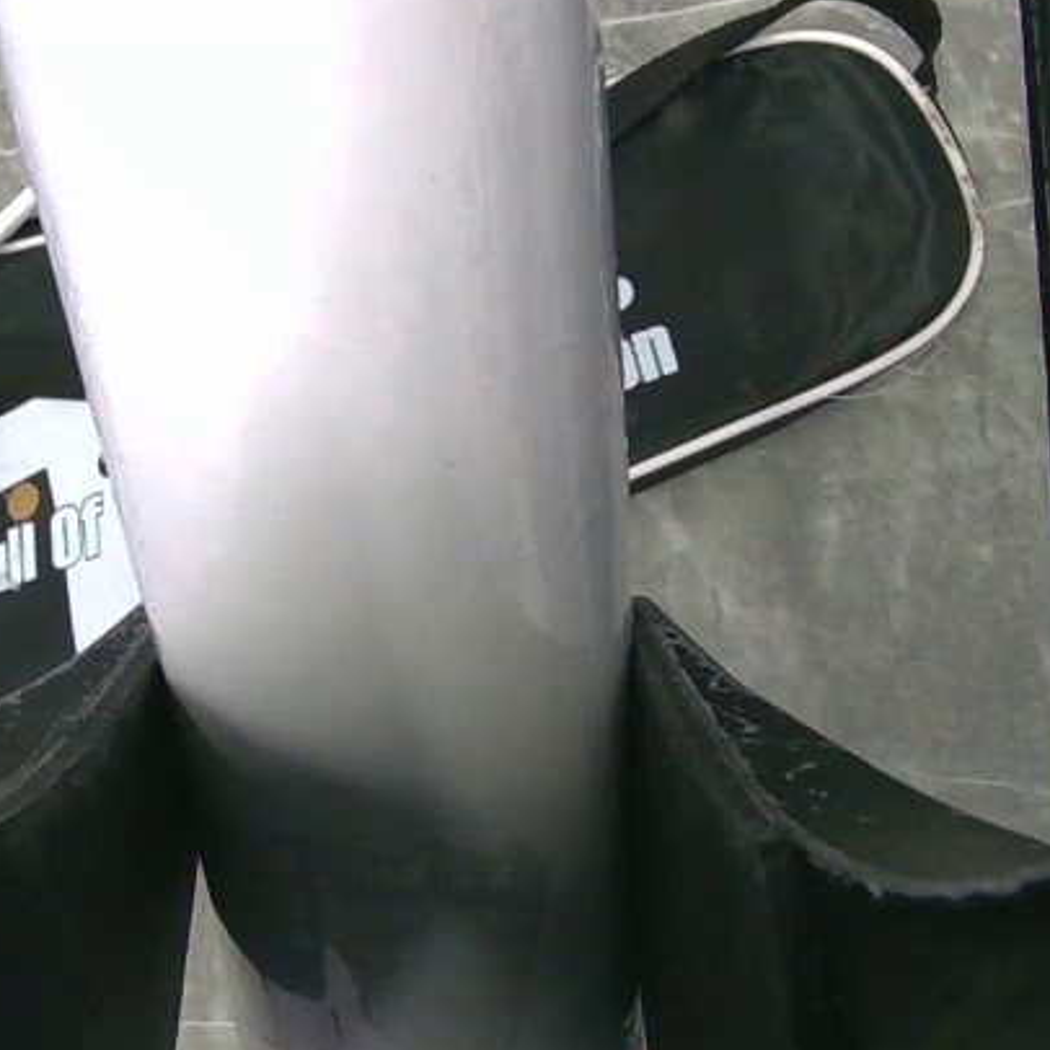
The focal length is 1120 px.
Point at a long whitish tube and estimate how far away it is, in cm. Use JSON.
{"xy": [296, 37], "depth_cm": 8.1}
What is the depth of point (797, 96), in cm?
30.0
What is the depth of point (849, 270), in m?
0.286
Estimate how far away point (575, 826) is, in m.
0.111
